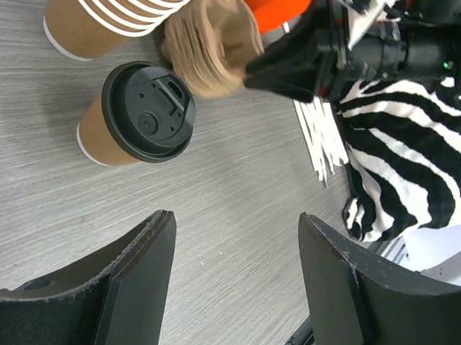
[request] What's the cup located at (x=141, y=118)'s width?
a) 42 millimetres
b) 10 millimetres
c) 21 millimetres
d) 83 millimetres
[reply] d
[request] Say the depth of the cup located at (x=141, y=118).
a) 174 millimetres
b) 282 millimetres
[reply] b
